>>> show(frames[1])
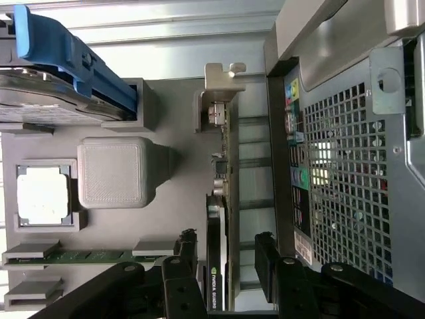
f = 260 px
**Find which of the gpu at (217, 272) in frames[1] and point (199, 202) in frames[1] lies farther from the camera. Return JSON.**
{"answer": "point (199, 202) in frames[1]"}

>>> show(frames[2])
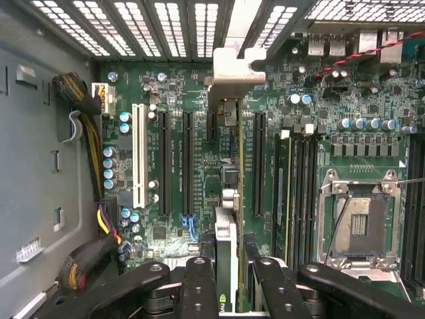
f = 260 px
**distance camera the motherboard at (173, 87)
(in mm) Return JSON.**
{"answer_mm": 224}

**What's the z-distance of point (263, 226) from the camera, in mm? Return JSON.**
{"answer_mm": 236}

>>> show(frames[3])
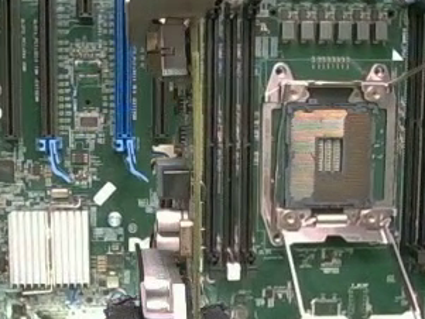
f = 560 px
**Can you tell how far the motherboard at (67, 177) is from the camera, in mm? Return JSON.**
{"answer_mm": 300}

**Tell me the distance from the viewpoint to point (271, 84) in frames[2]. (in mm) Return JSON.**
{"answer_mm": 227}

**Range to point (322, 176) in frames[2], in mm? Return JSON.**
{"answer_mm": 235}

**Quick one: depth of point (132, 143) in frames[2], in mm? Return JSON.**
{"answer_mm": 221}

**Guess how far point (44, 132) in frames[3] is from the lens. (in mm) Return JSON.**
{"answer_mm": 294}

